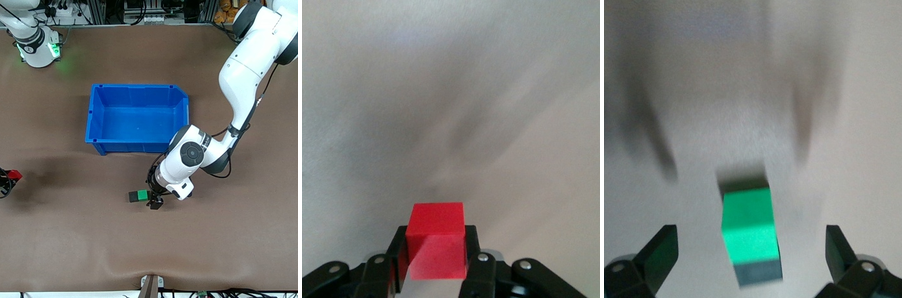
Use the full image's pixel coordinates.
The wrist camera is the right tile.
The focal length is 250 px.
[request] Where does the green cube located at (743, 181) sit laterally compared with the fingertips?
[reply] Around 0.8 centimeters left.
[request] Looking down the gripper's axis, how far ahead of the tips is the green cube located at (743, 181)?
[reply] That'd be 2.9 centimeters.
